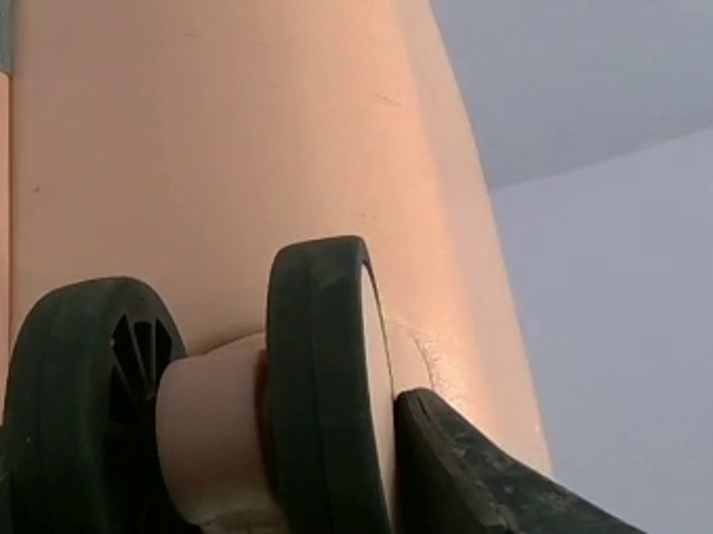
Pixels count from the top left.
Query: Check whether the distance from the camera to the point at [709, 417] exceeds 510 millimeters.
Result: Yep.
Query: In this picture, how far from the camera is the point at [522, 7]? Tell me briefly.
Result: Depth: 838 millimeters.
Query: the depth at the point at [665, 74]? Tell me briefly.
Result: Looks like 944 millimeters.
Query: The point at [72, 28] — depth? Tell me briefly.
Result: About 197 millimeters.
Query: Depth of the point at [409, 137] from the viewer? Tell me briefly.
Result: That's 201 millimeters.
